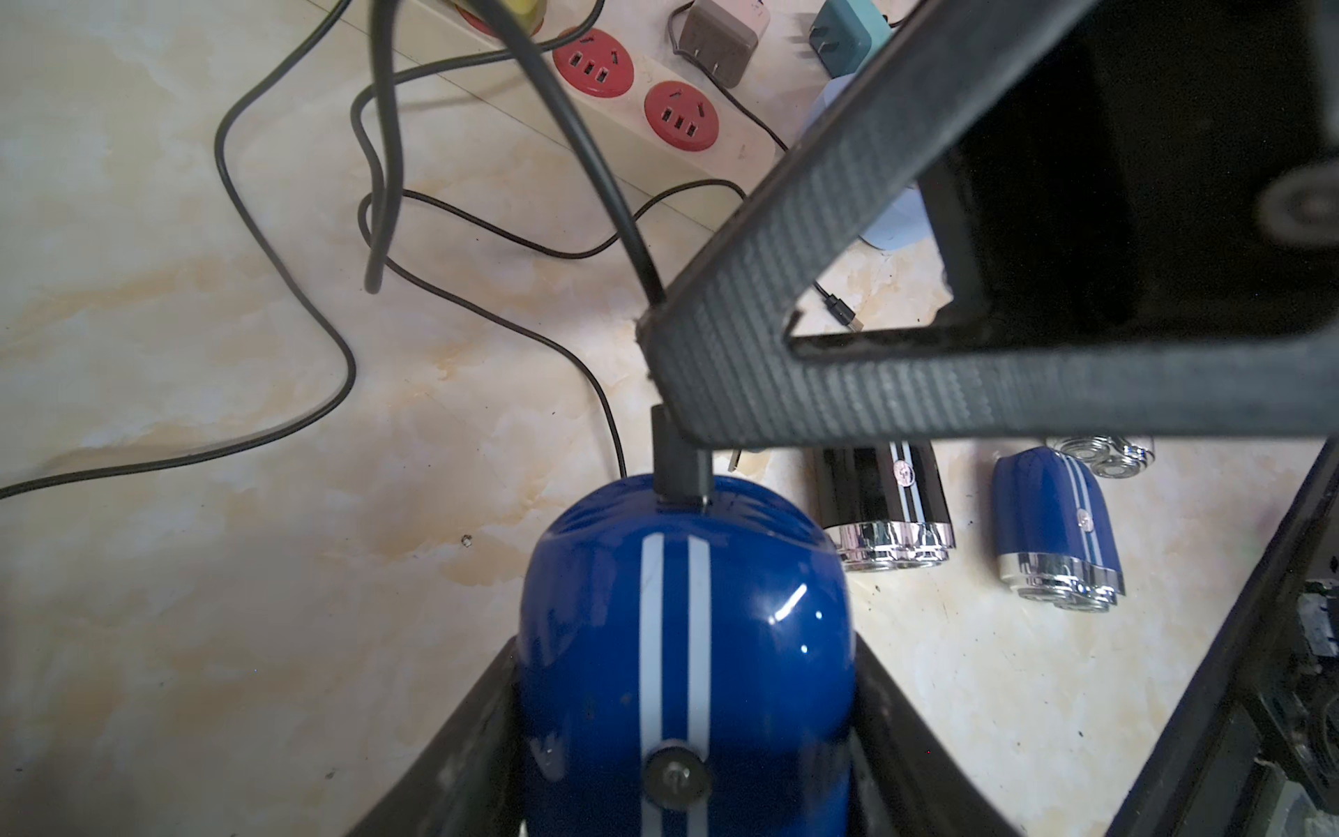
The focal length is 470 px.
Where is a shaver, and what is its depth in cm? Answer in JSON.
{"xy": [685, 637], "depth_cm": 6.4}
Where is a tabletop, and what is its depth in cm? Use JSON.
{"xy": [217, 579], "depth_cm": 13.6}
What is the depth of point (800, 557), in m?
0.07
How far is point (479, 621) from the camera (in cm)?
15.5
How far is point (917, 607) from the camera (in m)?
0.21
